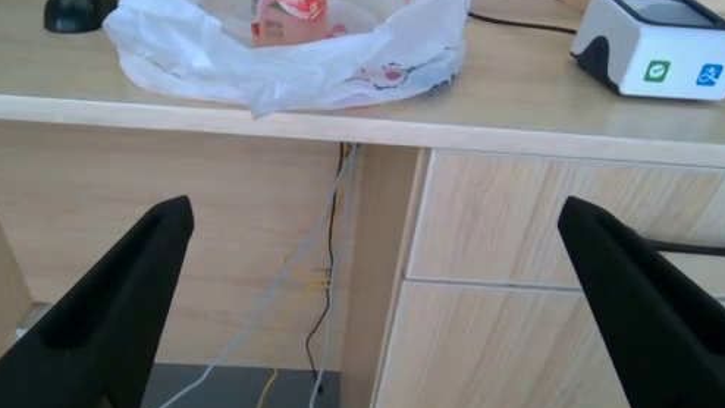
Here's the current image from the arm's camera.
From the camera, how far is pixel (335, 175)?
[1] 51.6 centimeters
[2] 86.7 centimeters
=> 2
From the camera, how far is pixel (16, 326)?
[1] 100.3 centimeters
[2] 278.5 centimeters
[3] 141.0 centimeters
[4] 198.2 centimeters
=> 1
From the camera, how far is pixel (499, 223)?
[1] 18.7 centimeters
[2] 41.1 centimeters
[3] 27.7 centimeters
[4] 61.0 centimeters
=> 2
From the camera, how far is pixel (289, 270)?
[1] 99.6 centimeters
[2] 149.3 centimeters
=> 1
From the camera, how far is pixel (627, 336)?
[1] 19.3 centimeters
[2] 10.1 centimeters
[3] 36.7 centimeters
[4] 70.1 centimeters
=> 2
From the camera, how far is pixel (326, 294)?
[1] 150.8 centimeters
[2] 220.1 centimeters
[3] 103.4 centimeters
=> 3
